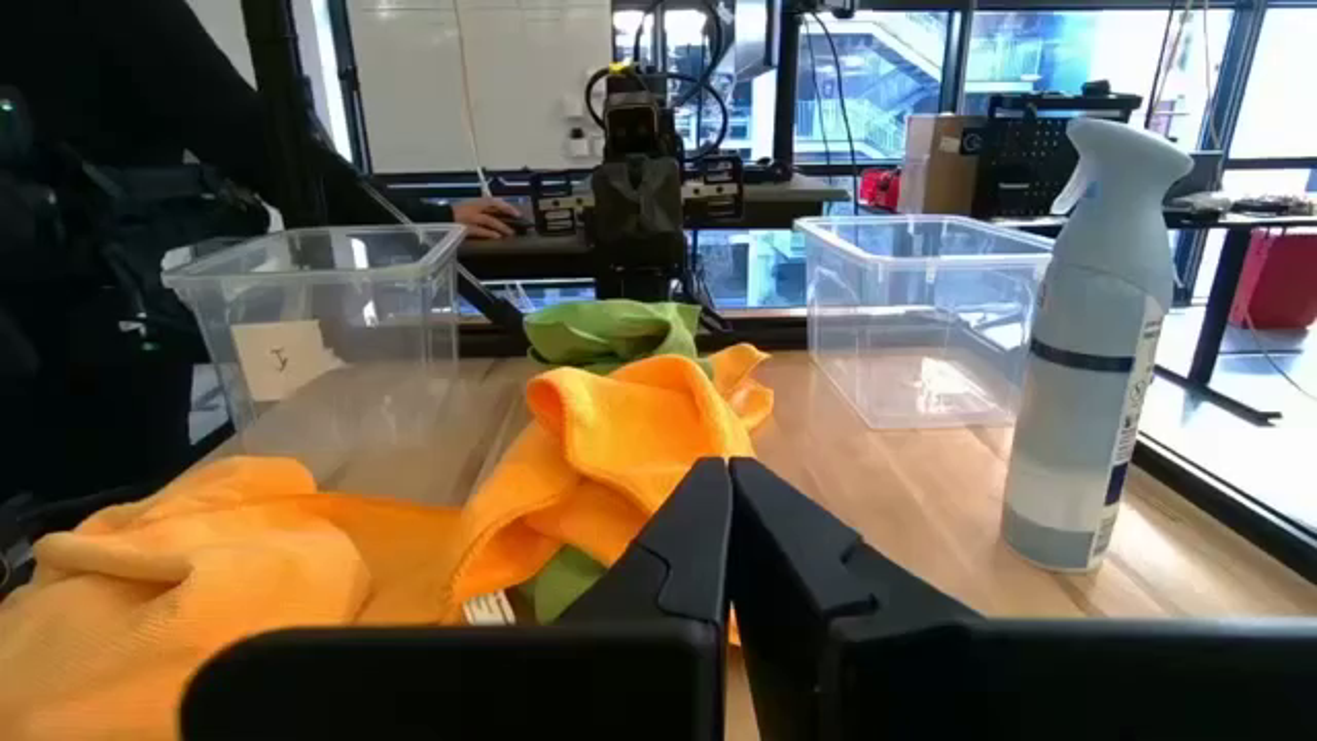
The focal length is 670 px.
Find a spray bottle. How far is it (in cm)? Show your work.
Position in the image: (1104, 297)
Endpoints: (1058, 570), (1133, 127)
Apparent size = √((1133 - 1058)² + (570 - 127)²) = 449 px
Actual size ≈ 23.9 cm
Depth = focal length · actual size / apparent size = 670 · 23.9 / 449 = 35.7 cm
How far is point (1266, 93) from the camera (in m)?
3.953
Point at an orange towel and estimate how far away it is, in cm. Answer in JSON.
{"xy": [250, 554], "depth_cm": 30.2}
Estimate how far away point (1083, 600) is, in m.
0.361
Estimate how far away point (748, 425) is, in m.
0.563
